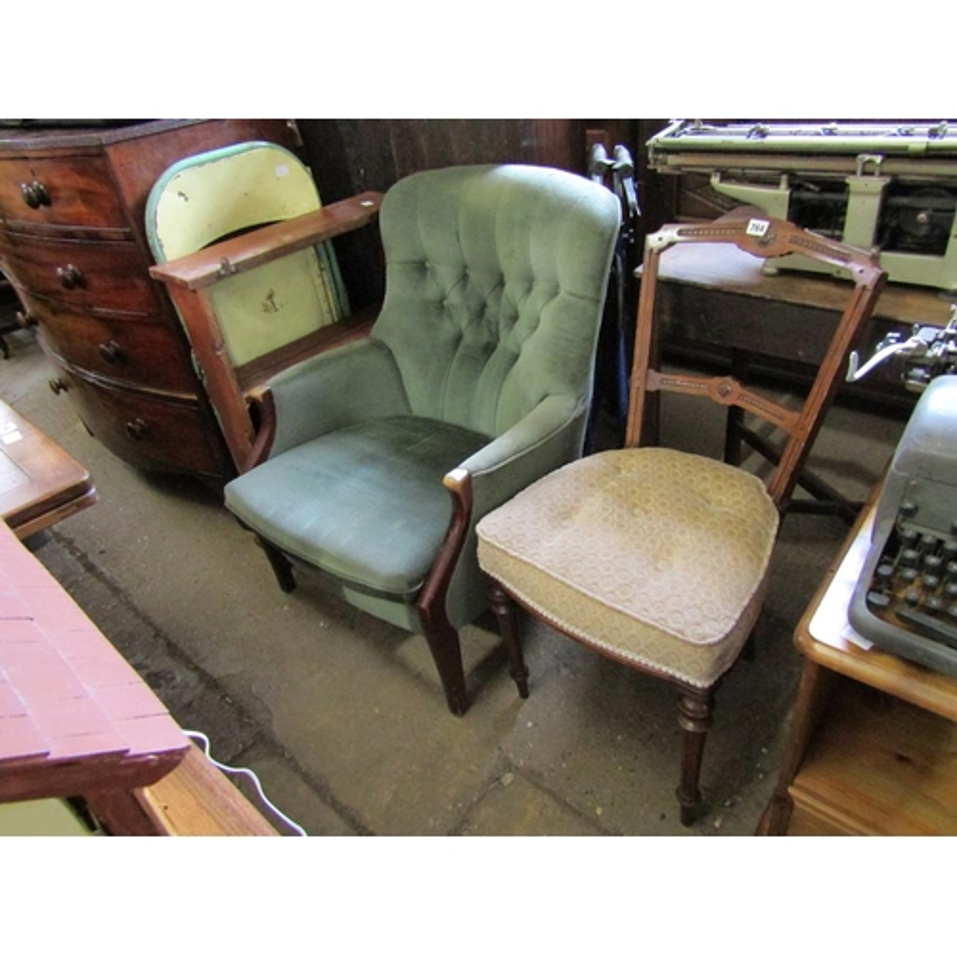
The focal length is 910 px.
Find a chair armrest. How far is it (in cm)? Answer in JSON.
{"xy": [490, 492], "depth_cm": 143.7}
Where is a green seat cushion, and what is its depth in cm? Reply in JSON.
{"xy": [360, 500], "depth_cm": 156.1}
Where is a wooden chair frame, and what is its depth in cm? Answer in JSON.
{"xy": [730, 397], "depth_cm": 145.7}
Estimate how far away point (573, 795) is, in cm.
147.8
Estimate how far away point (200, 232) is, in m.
1.82
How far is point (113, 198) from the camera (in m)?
1.71
